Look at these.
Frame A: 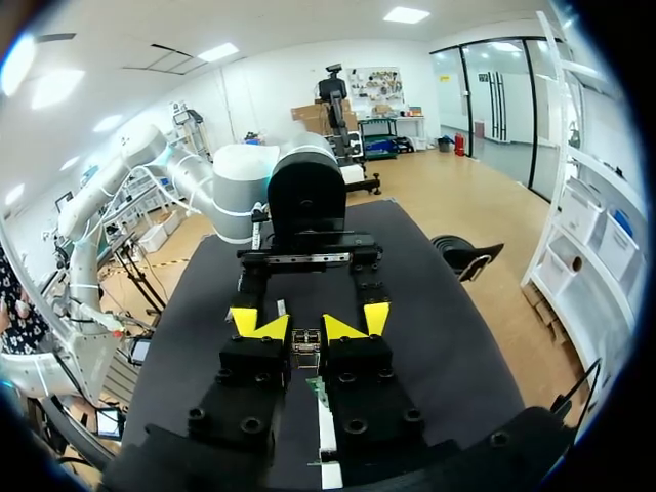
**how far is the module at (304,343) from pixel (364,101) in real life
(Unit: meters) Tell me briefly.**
Somewhere around 4.29 meters.

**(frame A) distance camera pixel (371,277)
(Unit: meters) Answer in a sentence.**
The camera is 0.17 meters from pixel (371,277).

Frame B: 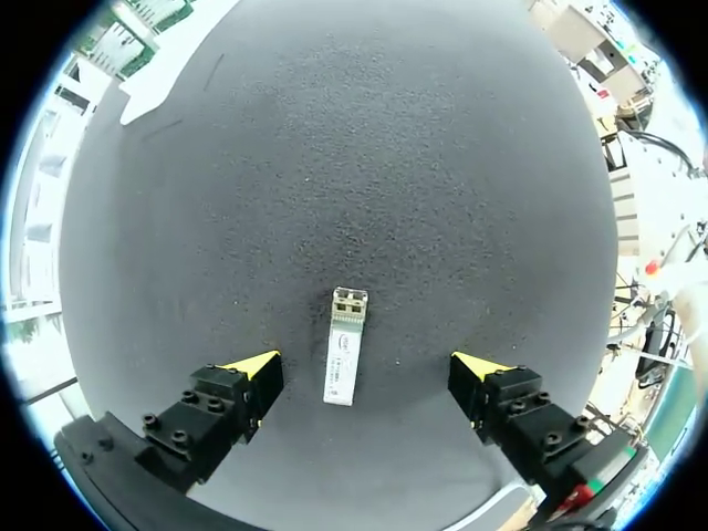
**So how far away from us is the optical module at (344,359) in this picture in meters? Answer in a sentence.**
The optical module at (344,359) sits about 0.09 meters away.

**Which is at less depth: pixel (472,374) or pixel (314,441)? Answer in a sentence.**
The closer one is pixel (472,374).

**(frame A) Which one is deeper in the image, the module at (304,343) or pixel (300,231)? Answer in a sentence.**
Pixel (300,231), it's more distant.

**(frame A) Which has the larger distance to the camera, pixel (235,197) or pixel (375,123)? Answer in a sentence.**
I think pixel (375,123).

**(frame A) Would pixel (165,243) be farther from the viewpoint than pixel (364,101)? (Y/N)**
N.

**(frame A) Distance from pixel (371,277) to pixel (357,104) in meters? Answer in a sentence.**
I'd say 4.16 meters.

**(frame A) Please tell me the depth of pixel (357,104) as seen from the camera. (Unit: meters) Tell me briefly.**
Approximately 3.38 meters.

